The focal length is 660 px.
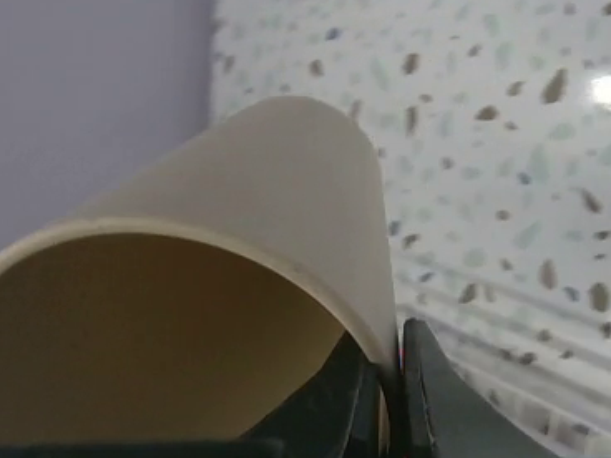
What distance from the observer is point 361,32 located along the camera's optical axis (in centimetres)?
56.7

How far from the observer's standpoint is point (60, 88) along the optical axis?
0.745 m

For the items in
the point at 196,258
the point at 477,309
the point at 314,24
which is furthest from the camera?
the point at 314,24

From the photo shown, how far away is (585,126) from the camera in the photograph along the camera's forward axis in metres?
0.393

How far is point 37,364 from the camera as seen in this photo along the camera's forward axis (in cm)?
14.3

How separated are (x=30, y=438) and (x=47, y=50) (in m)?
0.667

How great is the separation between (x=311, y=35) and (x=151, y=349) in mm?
510

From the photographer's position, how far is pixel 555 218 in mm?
415

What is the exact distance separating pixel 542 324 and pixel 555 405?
56 millimetres

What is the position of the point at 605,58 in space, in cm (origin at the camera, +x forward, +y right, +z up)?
(37.9, 18.2, 10.4)

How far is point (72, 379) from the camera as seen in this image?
149 mm

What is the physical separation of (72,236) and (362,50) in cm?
49.2

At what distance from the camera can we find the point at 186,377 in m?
0.170

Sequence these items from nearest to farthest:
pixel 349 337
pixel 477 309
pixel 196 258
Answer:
pixel 349 337, pixel 196 258, pixel 477 309

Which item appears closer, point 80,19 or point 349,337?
point 349,337

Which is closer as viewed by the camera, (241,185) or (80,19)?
(241,185)

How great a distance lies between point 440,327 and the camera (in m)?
0.509

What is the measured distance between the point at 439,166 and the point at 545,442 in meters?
0.218

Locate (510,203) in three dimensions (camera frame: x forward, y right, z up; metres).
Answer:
(0.446, 0.144, 0.018)

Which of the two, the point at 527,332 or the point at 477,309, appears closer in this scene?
the point at 527,332

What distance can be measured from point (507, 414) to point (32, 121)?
0.572m

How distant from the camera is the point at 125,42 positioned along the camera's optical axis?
0.772 metres

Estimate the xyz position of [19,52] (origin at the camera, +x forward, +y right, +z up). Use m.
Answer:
(0.716, -0.289, 0.180)
